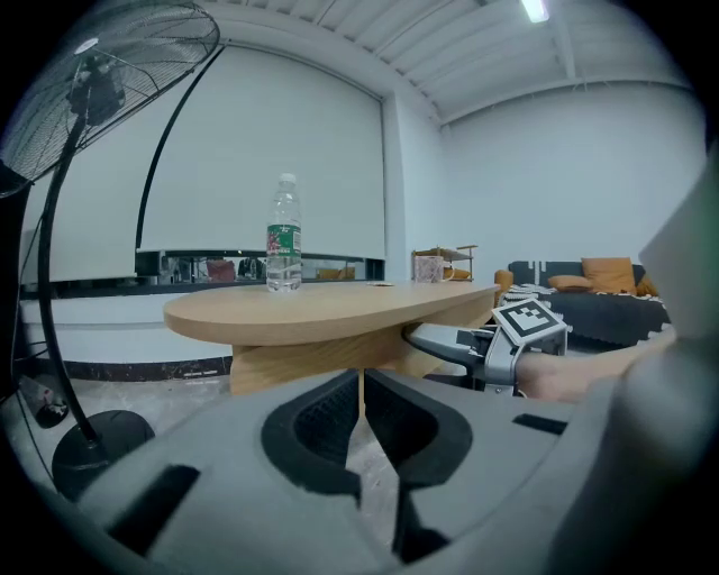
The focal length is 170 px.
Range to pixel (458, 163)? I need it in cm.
182
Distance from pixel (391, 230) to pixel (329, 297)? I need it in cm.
141
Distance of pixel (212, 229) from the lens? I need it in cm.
74
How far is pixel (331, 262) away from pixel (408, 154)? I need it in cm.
131
